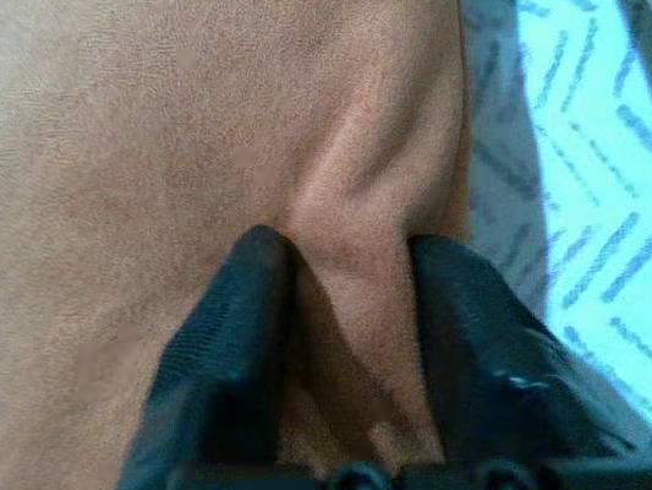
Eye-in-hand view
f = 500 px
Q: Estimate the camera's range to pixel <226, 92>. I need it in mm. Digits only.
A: 102
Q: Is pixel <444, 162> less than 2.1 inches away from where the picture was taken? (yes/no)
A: No
